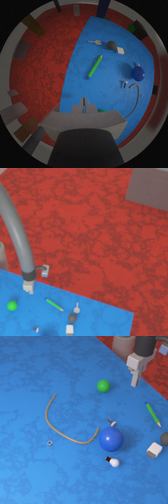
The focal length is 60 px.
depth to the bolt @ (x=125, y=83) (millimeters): 174
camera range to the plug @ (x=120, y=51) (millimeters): 162
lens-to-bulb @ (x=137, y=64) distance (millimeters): 164
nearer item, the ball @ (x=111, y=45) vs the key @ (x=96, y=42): ball
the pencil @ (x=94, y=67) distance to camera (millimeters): 174
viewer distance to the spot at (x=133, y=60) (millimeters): 178
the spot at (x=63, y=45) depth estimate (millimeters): 921
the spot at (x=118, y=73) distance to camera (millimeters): 185
